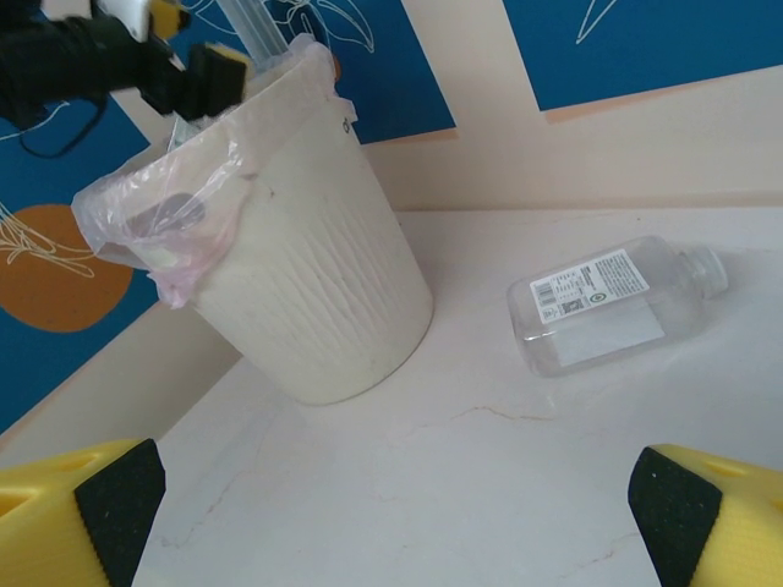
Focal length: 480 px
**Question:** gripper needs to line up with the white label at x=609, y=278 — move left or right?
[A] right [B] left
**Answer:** A

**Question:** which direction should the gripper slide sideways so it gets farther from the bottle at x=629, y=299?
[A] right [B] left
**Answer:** B

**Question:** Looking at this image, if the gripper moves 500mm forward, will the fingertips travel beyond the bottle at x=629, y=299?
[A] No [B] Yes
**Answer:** B

